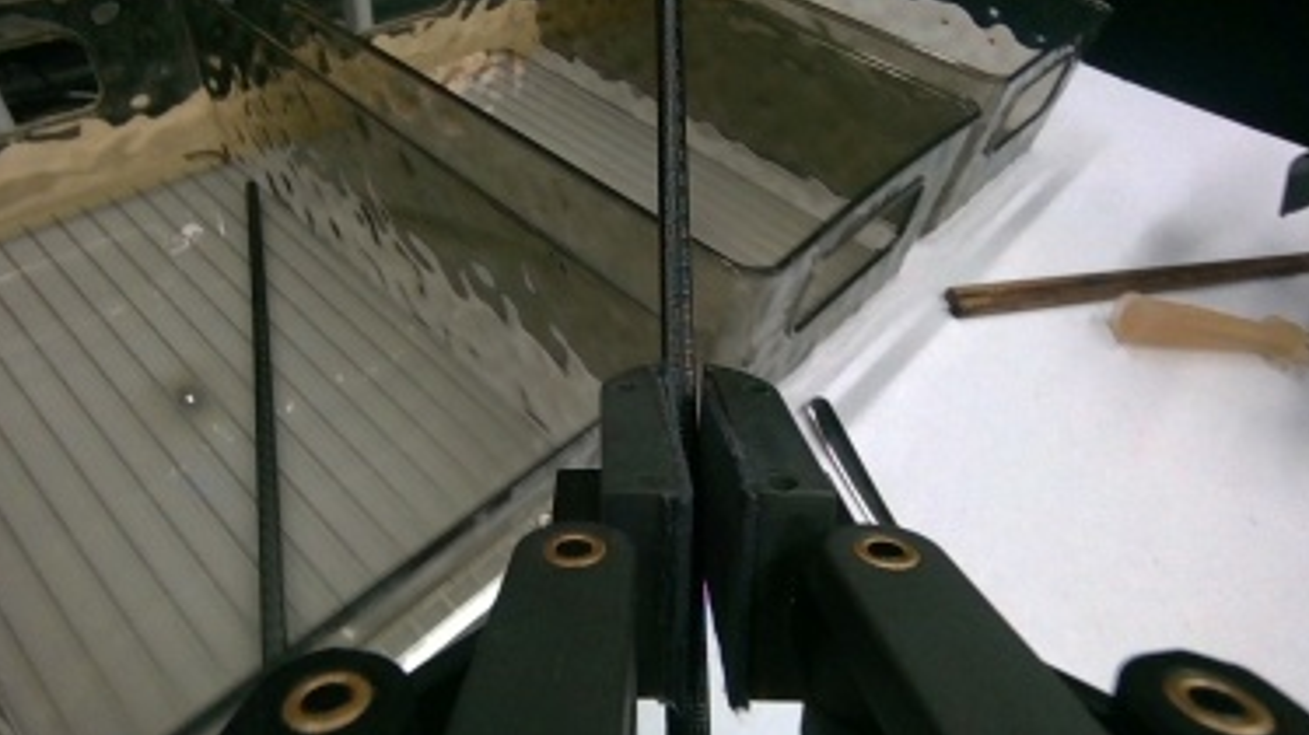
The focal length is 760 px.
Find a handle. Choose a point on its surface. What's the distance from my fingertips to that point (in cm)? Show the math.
Where the fingertips would meet: at (680, 431), depth ≈ 11.4 cm
Handle: at (1149, 320), depth ≈ 31.1 cm
Forward = object depth − fingertip depth = 31.1 − 11.4 = 19.7 cm
Right of the fingertips ≈ 21.1 cm
Down from the fingertips ≈ -3.3 cm
Total distance = √(forward² + right² + down²) = √(19.7² + 21.1² + (-3.3)²) = 29.1 cm
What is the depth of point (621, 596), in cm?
6.5
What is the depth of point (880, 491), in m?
0.251
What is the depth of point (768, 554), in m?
0.077
